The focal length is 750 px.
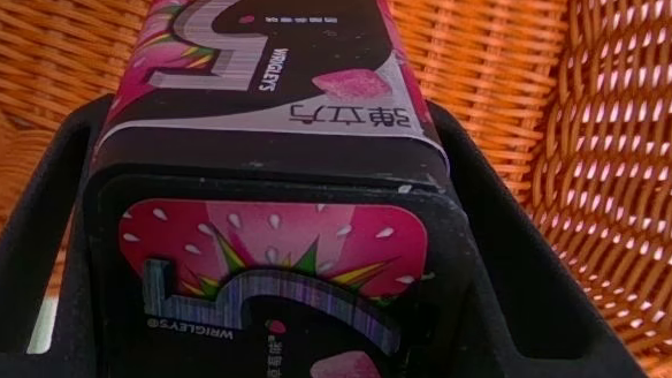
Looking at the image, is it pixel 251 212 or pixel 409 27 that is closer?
pixel 251 212

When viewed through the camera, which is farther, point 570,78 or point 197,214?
point 570,78

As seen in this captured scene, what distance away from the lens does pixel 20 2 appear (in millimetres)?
251

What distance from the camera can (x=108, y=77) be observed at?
0.26m

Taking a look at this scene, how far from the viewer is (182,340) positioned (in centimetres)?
10.2

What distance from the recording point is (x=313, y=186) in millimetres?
91

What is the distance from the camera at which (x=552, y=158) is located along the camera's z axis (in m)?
0.32

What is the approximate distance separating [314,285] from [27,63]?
19.5 centimetres

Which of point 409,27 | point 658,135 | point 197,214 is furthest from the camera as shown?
point 409,27

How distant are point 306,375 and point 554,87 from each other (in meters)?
0.24

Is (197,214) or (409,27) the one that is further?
(409,27)

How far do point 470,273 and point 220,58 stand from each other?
0.05 m

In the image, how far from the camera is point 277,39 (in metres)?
0.12

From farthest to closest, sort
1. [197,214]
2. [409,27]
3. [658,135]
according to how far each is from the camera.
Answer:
[409,27] → [658,135] → [197,214]

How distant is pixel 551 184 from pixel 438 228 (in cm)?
22.7

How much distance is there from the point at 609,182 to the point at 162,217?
0.764 feet

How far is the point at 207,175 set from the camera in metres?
0.09

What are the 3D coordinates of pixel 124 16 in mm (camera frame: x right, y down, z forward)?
(-78, -63, 264)

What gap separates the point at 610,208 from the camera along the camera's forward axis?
0.29 metres

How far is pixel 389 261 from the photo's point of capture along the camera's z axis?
0.10 meters

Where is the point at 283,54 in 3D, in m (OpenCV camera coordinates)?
(-0.008, -0.021, 0.116)

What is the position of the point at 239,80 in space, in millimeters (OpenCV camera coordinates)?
(-14, -16, 108)

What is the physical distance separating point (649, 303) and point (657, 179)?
0.04m
